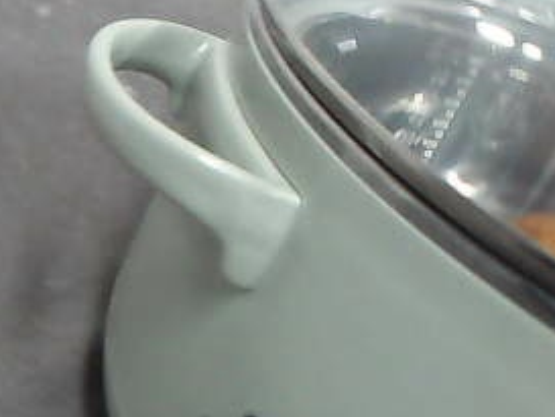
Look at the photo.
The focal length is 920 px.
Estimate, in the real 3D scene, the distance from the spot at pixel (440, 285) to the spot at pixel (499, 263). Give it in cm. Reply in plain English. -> The spot at pixel (499, 263) lies at a distance from the spot at pixel (440, 285) of about 1.1 cm.
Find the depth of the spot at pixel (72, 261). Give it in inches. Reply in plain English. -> Along the camera's viewing axis, the spot at pixel (72, 261) is 13.5 in out.
